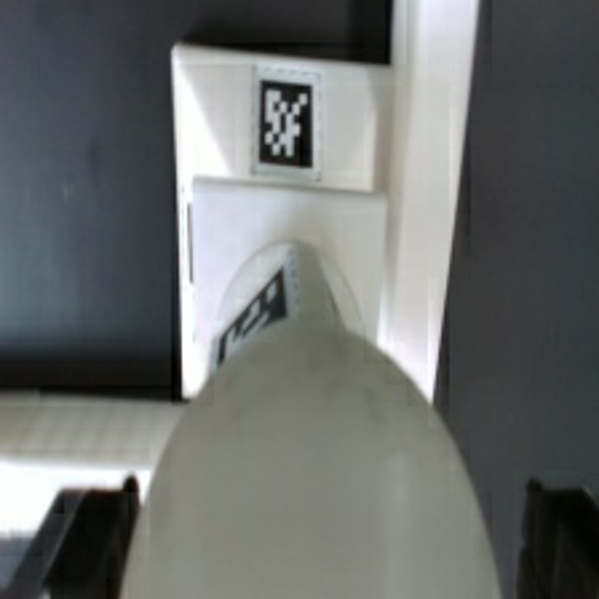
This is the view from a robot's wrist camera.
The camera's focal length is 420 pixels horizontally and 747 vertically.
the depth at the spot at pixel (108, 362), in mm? ~194 millimeters
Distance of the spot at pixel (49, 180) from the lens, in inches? ~6.9 inches
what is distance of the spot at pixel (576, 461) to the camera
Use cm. ~22.7 centimeters
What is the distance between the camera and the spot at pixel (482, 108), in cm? ~18.3 centimeters
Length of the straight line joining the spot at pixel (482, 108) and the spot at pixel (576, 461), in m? ~0.125 meters
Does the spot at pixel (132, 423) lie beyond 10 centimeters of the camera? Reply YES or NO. YES
